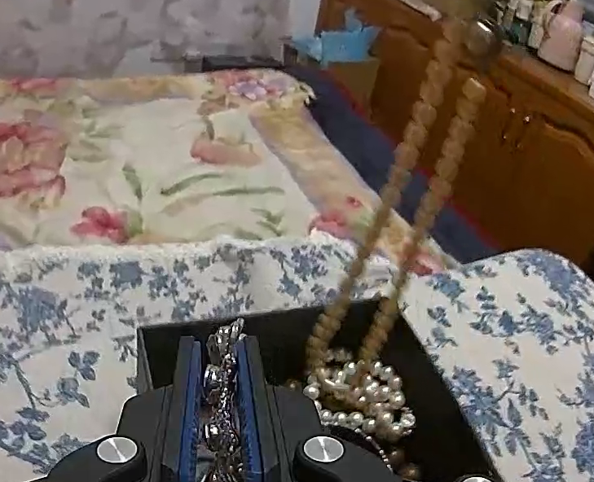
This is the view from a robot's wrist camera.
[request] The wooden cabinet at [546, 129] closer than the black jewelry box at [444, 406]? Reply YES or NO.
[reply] NO
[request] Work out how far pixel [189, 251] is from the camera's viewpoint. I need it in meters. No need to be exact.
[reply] about 0.73 m
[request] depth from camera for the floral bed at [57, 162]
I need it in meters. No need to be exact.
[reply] about 0.85 m
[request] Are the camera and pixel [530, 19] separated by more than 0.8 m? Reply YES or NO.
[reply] YES
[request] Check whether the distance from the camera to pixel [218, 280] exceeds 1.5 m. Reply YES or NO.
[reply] NO
